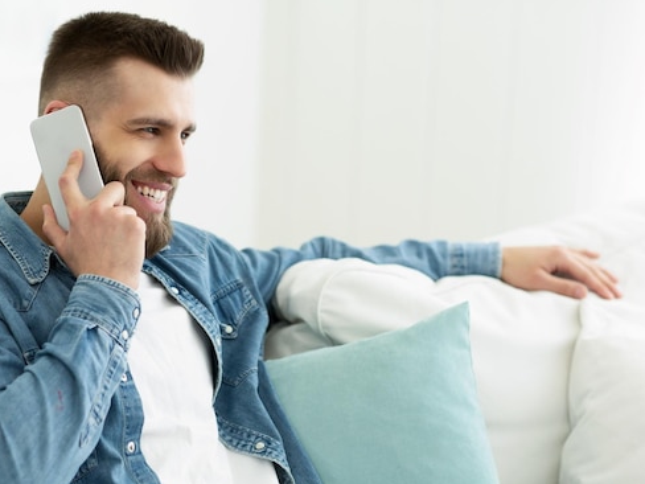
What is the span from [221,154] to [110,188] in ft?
6.64

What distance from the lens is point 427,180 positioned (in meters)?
3.76

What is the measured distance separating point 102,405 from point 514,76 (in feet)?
8.11

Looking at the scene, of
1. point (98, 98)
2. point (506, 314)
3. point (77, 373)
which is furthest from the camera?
point (506, 314)

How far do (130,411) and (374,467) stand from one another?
434 millimetres

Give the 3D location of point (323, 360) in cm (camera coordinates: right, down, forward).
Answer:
(0, 20, 186)

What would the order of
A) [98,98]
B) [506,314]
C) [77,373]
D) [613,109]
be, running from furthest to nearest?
1. [613,109]
2. [506,314]
3. [98,98]
4. [77,373]

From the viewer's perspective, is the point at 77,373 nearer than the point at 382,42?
Yes

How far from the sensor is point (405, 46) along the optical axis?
3686 millimetres

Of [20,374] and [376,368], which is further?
[376,368]

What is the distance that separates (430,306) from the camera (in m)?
1.98

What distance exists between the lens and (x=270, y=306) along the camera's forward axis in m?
2.08

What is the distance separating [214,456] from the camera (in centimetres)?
168

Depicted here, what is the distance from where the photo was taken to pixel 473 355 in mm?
1951

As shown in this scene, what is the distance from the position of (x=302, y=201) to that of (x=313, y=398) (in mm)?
2122

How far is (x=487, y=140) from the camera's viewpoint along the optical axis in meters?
3.67

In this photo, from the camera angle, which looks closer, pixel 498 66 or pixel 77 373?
pixel 77 373

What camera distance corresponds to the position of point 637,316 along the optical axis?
82.3 inches

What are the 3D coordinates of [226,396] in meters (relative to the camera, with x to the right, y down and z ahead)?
(-0.16, 0.26, 1.81)

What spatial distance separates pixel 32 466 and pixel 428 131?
8.49 ft

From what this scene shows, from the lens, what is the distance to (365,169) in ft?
12.5

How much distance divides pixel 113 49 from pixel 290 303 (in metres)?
0.59

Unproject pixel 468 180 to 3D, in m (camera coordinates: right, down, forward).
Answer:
(0.50, -0.21, 3.72)
